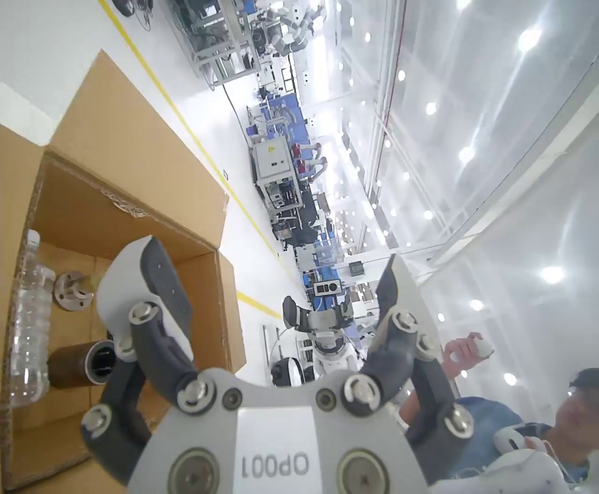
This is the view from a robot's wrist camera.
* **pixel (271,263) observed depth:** 4500 mm
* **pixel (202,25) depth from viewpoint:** 2950 mm
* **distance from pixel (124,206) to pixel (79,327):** 203 mm
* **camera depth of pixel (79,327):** 307 mm
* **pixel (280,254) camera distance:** 5587 mm
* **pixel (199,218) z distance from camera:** 385 mm
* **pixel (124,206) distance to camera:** 259 mm
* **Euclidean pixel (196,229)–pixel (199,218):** 23 mm
